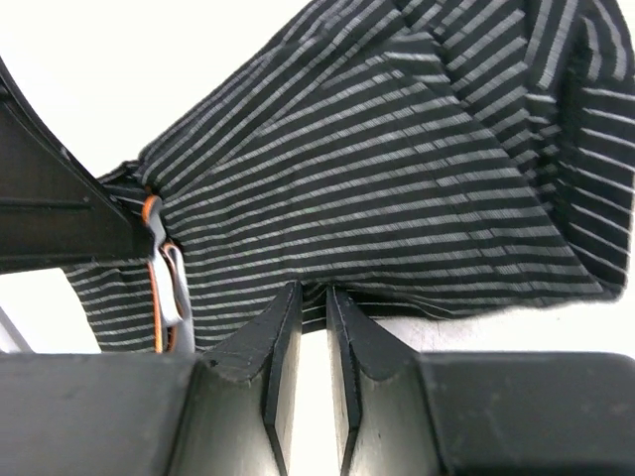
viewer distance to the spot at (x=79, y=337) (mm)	261
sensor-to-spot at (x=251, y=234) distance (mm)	155
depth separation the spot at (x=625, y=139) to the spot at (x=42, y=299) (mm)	183
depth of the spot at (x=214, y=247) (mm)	166
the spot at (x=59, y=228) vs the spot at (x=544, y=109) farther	spot at (x=59, y=228)
